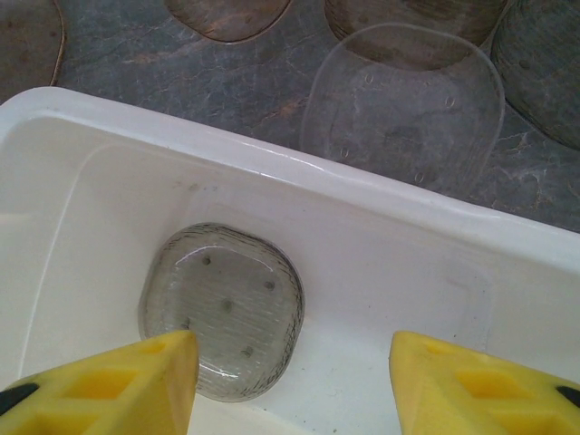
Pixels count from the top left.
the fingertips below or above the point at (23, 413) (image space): above
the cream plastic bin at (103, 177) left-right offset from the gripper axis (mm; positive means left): 125
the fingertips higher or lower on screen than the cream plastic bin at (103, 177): lower
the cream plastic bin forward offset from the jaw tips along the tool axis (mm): 149
